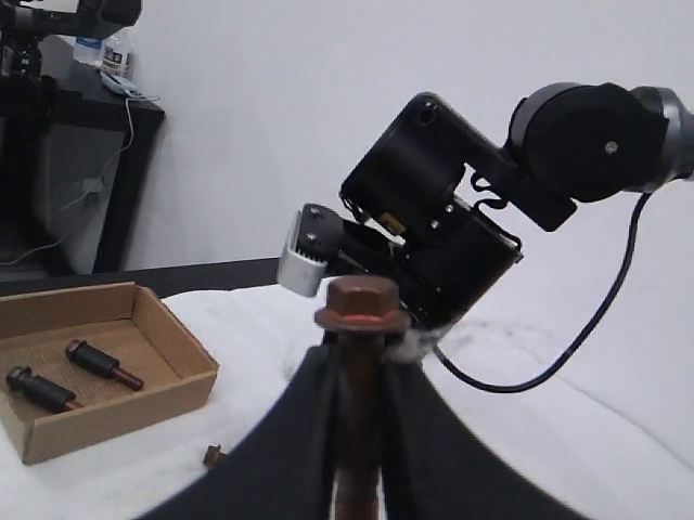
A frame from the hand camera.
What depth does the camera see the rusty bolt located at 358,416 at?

It's 10.6 cm away.

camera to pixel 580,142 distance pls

Close to 27.8 cm.

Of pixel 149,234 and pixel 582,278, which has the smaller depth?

Pretty sure it's pixel 582,278.

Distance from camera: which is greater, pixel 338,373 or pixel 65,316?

Pixel 65,316 lies farther out.

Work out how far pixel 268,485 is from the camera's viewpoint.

Close to 6.7 cm.

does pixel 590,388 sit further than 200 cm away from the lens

No.

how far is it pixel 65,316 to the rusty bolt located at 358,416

approx 49.3 cm

